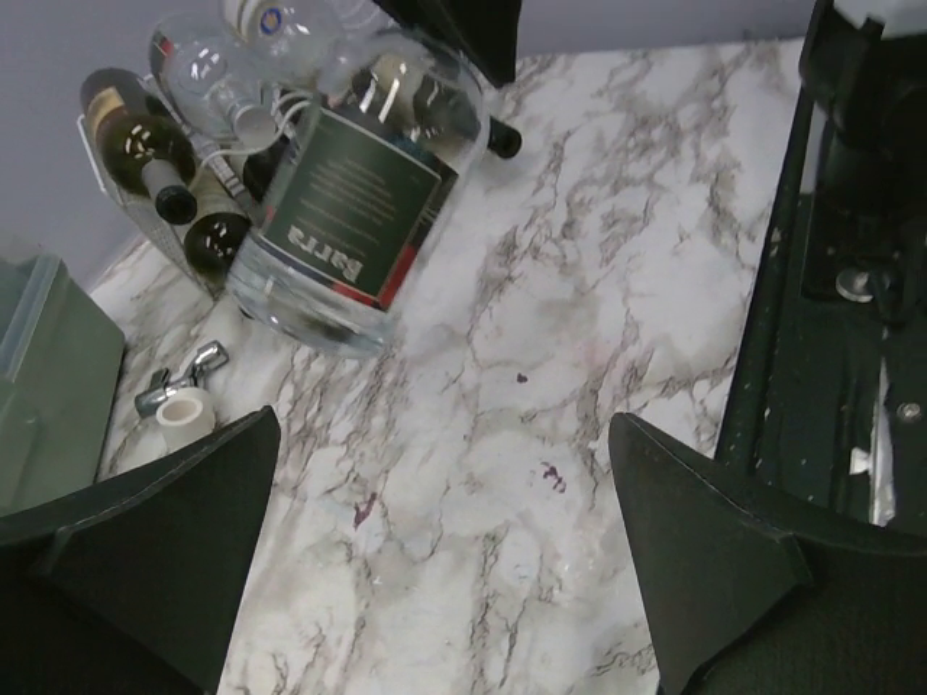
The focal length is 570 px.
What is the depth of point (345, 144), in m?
0.262
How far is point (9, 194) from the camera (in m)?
0.616
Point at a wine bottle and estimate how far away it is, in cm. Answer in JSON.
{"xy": [217, 232], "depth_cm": 53.5}
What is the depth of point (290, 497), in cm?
42.0
